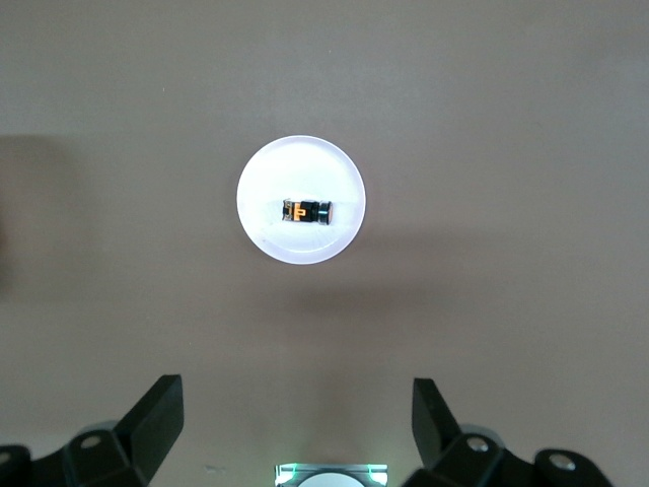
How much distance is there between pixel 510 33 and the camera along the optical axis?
521mm

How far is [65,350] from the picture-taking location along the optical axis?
25.45 inches

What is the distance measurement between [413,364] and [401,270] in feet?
0.522

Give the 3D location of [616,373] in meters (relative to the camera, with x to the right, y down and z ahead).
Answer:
(0.462, 0.205, 0.621)

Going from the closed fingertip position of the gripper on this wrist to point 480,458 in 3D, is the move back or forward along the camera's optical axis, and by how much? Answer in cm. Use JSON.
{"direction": "back", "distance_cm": 6.5}

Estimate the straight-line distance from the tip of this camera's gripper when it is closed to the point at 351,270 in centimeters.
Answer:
43.9

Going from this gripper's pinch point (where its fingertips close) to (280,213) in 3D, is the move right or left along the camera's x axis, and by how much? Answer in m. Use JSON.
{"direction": "left", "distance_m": 0.058}

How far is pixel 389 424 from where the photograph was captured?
2.150ft

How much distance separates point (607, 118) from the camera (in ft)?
1.772

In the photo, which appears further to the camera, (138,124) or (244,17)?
(138,124)

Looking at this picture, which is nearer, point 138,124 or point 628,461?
point 138,124

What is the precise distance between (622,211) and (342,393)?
0.506 meters

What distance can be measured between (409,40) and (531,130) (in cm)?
21.2

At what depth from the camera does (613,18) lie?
0.514 metres

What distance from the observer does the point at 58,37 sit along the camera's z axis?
1.773 feet

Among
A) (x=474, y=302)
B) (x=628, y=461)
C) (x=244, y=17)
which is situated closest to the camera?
(x=244, y=17)

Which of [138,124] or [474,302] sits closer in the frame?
[138,124]

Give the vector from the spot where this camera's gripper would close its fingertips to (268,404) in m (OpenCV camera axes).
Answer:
(-0.087, 0.206, 0.491)

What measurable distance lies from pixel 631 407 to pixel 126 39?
95.2 centimetres

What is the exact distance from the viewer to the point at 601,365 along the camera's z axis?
61.9 centimetres

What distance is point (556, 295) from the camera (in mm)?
597

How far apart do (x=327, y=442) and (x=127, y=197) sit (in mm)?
514

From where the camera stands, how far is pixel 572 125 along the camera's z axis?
1.784 feet

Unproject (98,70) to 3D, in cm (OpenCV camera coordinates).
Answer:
(-32.1, -24.6, 54.8)

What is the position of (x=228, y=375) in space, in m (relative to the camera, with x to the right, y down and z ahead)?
(-0.162, 0.215, 0.646)

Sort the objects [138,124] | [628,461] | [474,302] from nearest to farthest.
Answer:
1. [138,124]
2. [474,302]
3. [628,461]

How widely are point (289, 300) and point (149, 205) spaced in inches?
10.08
